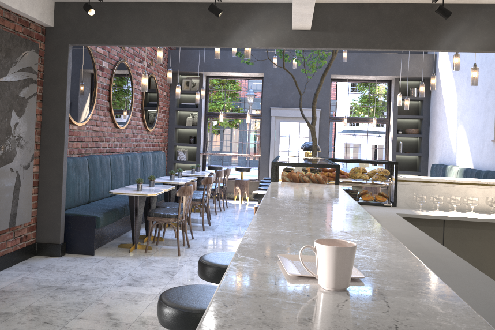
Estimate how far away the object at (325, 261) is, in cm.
119.3
